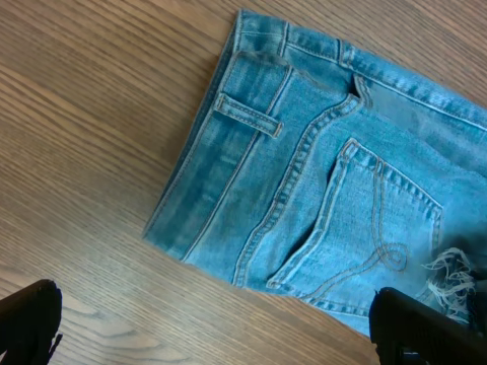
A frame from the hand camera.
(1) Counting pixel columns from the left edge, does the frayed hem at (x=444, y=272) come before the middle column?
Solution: no
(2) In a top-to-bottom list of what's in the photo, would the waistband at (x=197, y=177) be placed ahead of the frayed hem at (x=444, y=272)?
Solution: yes
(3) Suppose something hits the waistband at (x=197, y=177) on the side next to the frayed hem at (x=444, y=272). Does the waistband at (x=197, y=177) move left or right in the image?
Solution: left
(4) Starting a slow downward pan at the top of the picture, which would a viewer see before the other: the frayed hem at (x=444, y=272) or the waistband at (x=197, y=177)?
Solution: the waistband
